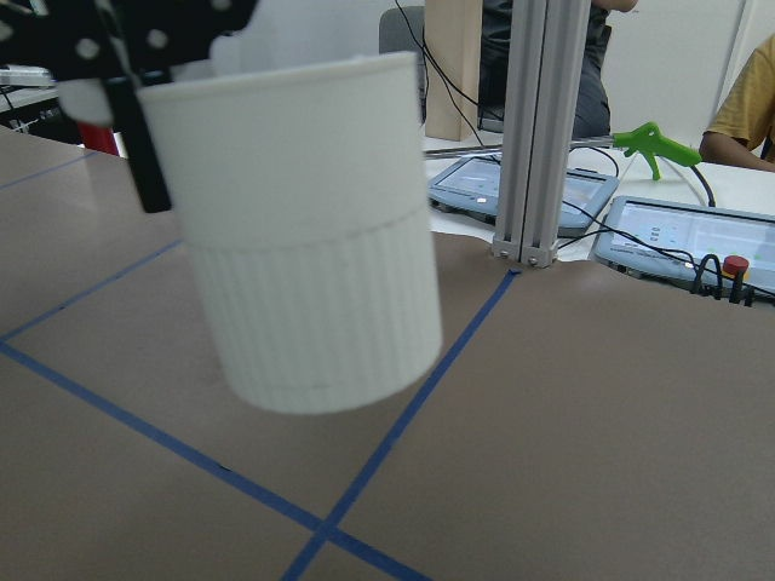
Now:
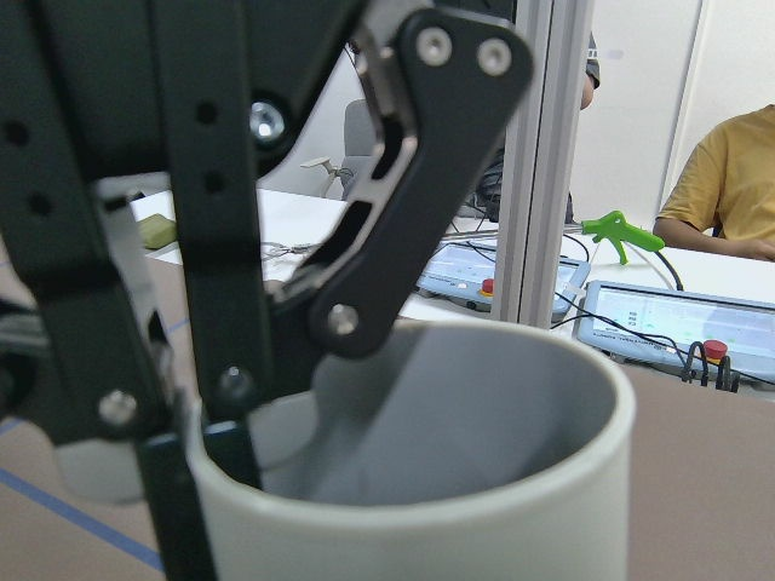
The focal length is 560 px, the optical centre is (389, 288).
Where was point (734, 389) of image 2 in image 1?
[748, 303]
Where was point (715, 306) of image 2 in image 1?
[744, 223]
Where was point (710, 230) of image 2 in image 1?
[759, 147]
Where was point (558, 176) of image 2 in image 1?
[566, 76]
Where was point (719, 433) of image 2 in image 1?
[717, 344]
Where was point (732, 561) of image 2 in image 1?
[704, 460]
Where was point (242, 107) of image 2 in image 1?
out of view
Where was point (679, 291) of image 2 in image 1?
[710, 207]
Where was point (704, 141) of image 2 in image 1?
[763, 45]
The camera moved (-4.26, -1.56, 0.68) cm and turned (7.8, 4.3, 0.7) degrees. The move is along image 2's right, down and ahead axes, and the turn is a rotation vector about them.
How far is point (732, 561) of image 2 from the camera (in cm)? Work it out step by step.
Match in image 1: (704, 460)
Lens distortion: small
Without the rotation = (704, 460) rotated by (-7.8, -4.3, -0.7) degrees = (668, 535)
Disparity in x = 668 - 732 = -64 px
Pixels from centre = 668 - 389 = 279 px
Depth = (focal length * move right - pixels from centre * move ahead) / disparity = (560 * (-4.26) - 279 * 0.68) / (-64) = (-2385.6 - 189.72) / (-64) = -2575.32 / (-64) = 40.2 cm
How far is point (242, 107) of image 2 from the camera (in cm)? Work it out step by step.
Match in image 1: out of view, so can't triangulate
Depth ~ 8.7 cm
